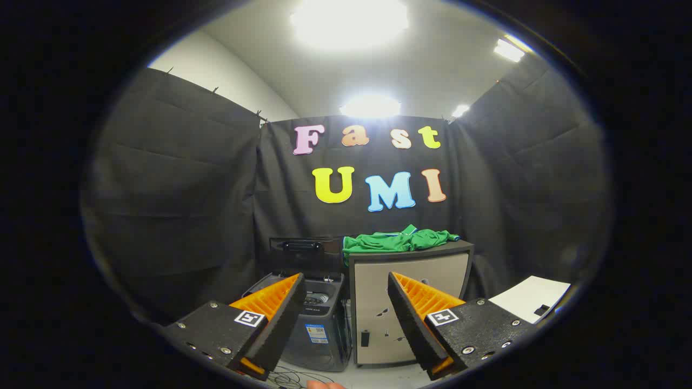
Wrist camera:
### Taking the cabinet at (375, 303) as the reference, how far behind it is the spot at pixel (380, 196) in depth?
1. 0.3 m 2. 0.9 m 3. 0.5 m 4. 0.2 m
2.

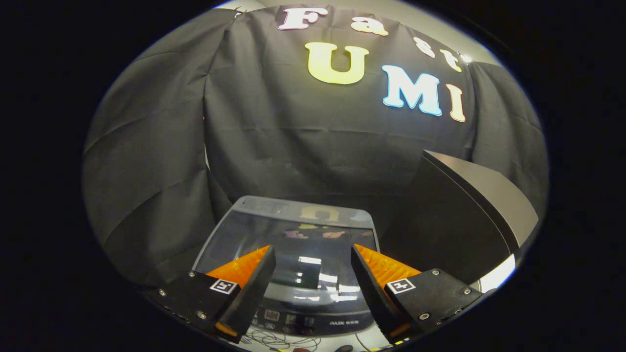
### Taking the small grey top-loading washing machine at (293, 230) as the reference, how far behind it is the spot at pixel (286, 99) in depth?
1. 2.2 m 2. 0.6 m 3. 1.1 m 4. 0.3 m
4.

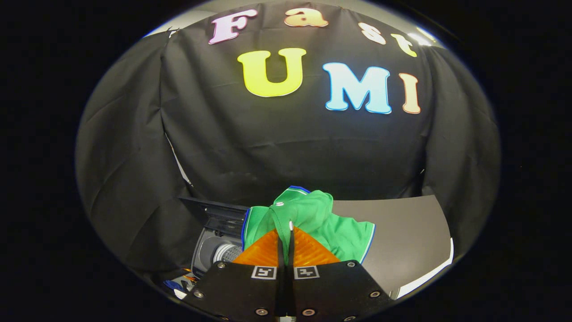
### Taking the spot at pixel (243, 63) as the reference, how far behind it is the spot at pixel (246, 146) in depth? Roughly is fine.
0.3 m

